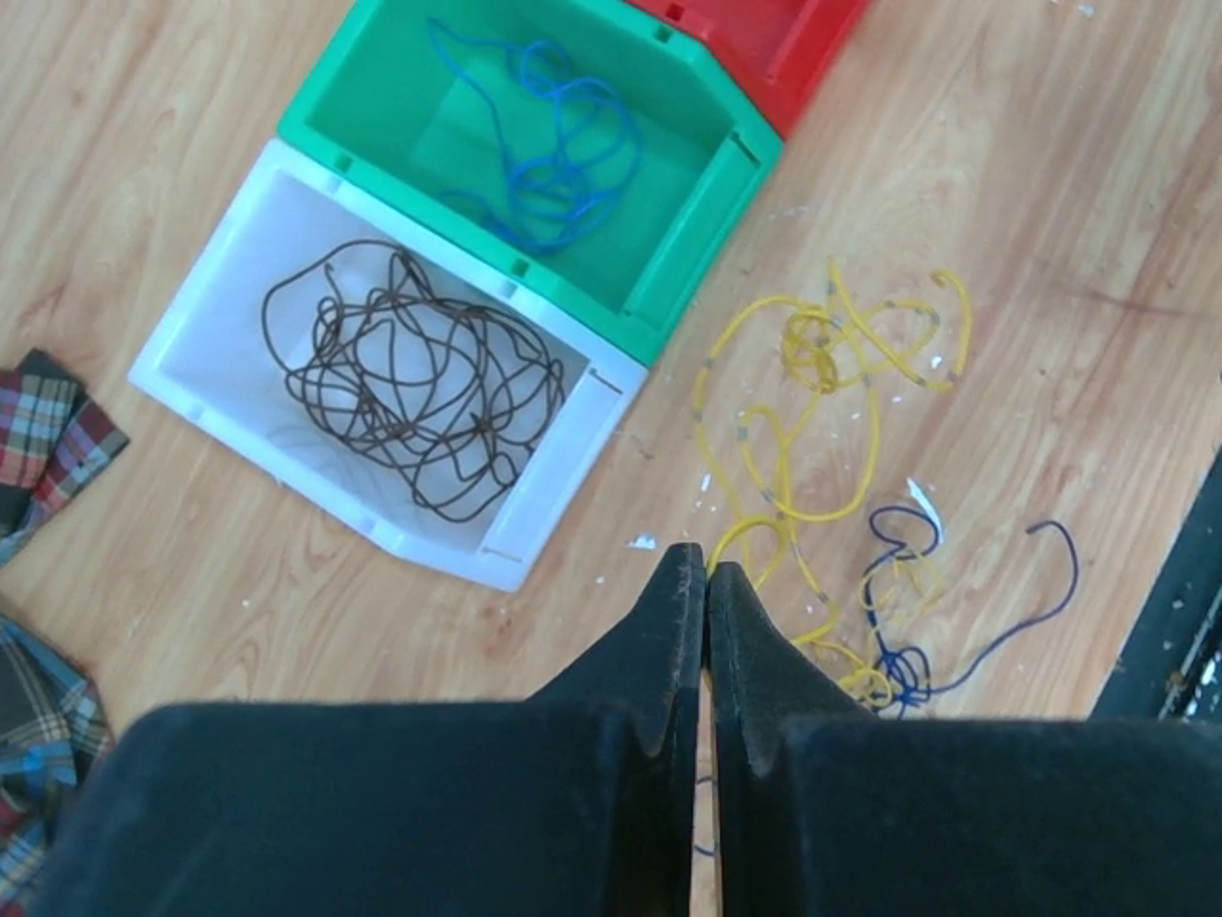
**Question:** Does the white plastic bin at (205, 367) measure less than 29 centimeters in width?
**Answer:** yep

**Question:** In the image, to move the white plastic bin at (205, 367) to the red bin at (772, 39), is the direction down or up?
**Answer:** up

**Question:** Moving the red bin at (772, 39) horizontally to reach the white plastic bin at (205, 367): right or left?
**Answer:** left

